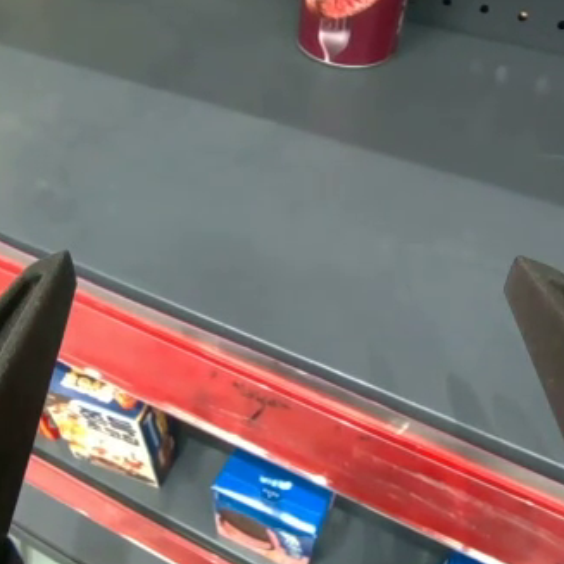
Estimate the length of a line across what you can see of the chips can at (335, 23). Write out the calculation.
Physical size ≈ 6.5 cm
Edge pixels: (299, 23), (402, 23)
Apparent size = 402 - 299 = 103 px
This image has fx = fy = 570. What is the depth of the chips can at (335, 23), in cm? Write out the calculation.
Depth = focal length · physical size / apparent size = 570 · 6.5 / 103 = 36.0 cm
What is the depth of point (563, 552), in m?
0.197
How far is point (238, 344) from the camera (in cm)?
23.9
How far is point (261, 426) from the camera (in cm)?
22.8
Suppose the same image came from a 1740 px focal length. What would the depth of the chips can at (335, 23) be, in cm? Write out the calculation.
Depth = focal length · physical size / apparent size = 1740 · 6.5 / 103 = 109.8 cm
